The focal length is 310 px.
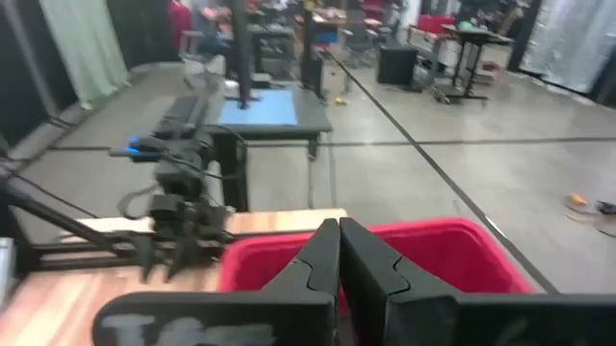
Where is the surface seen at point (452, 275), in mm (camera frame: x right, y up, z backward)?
(264, -185, -571)

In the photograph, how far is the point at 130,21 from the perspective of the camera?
13.228ft

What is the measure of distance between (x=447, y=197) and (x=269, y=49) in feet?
6.977

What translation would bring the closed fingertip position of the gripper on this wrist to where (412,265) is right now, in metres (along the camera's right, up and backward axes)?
(0.013, -0.002, 0.039)

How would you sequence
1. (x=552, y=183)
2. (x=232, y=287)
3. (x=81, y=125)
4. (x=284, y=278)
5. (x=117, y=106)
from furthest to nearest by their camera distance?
1. (x=117, y=106)
2. (x=81, y=125)
3. (x=552, y=183)
4. (x=232, y=287)
5. (x=284, y=278)

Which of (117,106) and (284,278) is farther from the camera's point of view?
(117,106)

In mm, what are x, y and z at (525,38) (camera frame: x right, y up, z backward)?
(3328, 2093, -4765)

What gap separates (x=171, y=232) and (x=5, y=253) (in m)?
0.384

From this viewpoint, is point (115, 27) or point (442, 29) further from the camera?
point (442, 29)

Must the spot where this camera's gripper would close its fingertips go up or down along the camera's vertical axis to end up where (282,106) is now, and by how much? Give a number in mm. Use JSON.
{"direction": "up", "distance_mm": 297}

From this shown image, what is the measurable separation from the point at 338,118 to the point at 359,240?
376.9 centimetres

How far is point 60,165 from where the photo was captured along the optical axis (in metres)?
2.540

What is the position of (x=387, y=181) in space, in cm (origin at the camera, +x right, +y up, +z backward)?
(66.2, -5.5, -264.4)

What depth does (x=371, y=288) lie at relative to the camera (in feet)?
0.227

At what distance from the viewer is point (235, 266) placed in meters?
0.497

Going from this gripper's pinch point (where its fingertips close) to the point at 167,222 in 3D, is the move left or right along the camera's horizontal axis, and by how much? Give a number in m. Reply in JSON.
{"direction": "left", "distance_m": 0.262}

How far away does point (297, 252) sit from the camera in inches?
21.15

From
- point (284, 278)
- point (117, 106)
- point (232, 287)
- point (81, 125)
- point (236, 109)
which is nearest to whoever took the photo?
point (284, 278)

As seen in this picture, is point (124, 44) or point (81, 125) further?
point (124, 44)

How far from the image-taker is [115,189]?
229.6cm

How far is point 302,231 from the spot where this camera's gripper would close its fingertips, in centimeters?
75.9

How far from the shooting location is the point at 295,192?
2.460 metres

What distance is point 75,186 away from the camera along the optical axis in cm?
229.1

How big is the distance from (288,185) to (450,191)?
1322 mm

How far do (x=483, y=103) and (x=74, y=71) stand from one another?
5.039 m

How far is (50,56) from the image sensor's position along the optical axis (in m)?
2.982

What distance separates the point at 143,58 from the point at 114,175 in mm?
2592
